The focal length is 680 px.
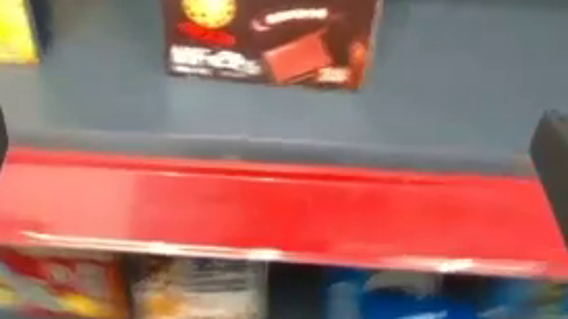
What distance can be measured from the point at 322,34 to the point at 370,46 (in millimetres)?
21

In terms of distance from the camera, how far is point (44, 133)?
0.27 metres

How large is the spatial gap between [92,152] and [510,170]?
0.561 feet

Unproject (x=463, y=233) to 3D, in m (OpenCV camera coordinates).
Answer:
(0.073, 0.031, 0.292)

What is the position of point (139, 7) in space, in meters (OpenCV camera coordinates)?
(-0.075, -0.079, 0.348)

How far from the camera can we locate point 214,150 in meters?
0.28

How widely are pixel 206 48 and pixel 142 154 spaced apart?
2.16 inches

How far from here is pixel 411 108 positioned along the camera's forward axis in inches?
12.07

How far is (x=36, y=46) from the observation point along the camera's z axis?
1.000 feet

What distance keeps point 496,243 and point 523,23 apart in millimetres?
135

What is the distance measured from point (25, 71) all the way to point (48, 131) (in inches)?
1.74

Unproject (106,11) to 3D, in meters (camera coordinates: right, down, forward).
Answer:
(-0.091, -0.076, 0.342)

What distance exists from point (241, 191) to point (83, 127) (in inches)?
2.77

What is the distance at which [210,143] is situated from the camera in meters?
0.28

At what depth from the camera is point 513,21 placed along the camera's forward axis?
0.37 meters

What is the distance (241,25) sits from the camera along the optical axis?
288 millimetres

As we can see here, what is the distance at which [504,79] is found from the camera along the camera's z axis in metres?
0.33

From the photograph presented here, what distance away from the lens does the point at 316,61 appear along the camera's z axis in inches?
11.69
